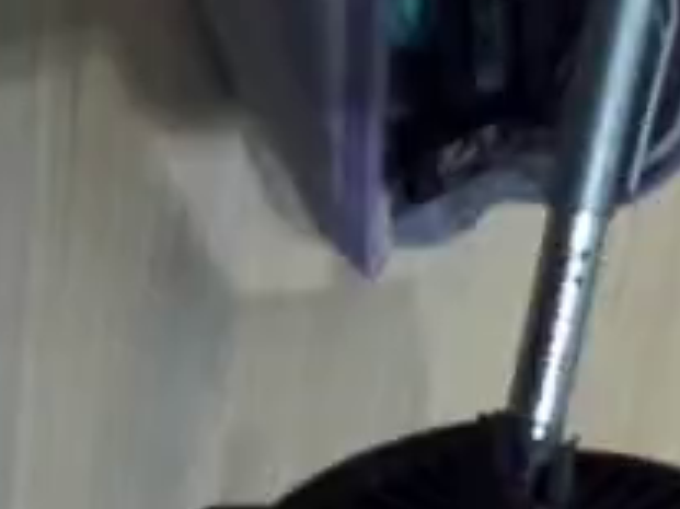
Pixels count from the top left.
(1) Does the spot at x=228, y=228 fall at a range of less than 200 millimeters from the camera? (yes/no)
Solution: no
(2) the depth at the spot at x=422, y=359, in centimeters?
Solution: approximately 35.3 centimeters
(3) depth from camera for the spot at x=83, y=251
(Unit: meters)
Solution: approximately 0.324 meters
